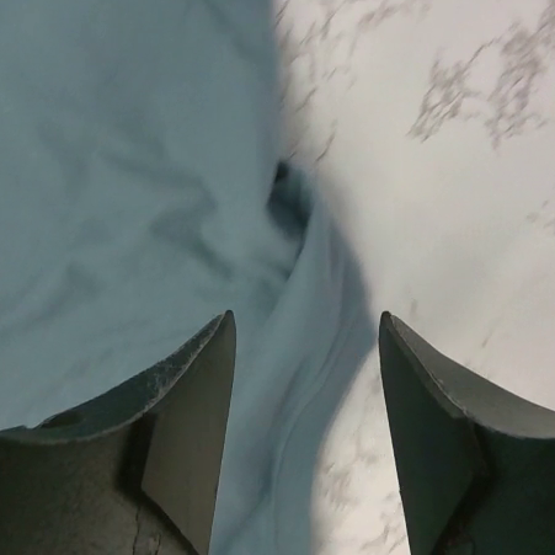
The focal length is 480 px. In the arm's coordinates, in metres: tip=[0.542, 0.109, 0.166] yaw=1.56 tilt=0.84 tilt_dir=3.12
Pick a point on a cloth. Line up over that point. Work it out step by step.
Cloth: pixel (106, 207)
Where the gripper would land: (306, 288)
Error right in the picture ≈ -0.123 m
Error up in the picture ≈ 0.050 m
Picture right, in the arm's axes = (cos(yaw), sin(yaw)) = (cos(1.56), sin(1.56)) = (0.011, 1.000)
Picture up, in the arm's axes = (-sin(yaw), cos(yaw)) = (-1.000, 0.011)
Move = error right * picture right + error up * picture up = -0.123 * (0.011, 1.000) + 0.050 * (-1.000, 0.011) = (-0.051, -0.122) m
Goal = tip + move = (0.542, 0.109) + (-0.051, -0.122) = (0.491, -0.013) m
Distance to move = sqrt((-0.051)^2 + (-0.122)^2) = 0.132 m
Lined up before the move (within 0.02 m)? 0.132 >= 0.02, so no
